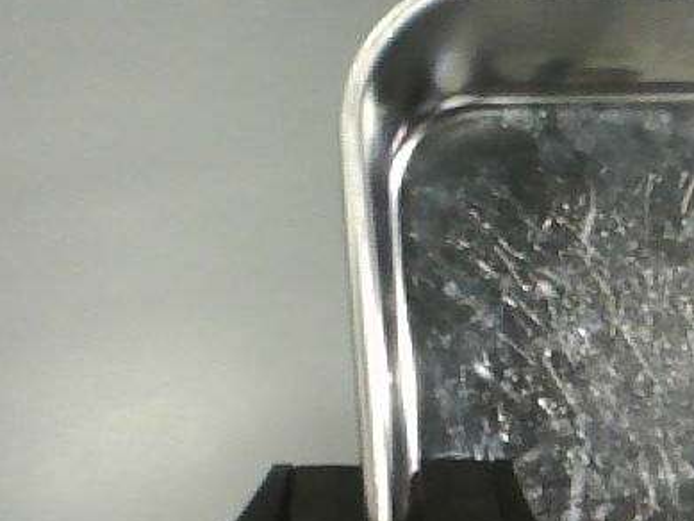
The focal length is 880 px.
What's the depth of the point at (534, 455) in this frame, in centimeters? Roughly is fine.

Around 15 cm.

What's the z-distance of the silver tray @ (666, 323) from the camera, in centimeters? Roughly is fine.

Around 16 cm.

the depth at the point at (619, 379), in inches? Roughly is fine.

Around 6 in.

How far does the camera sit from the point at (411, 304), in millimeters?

Around 164 mm.

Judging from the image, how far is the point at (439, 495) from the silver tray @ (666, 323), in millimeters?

Around 71 mm.

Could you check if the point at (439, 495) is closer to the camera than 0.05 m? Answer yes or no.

No.

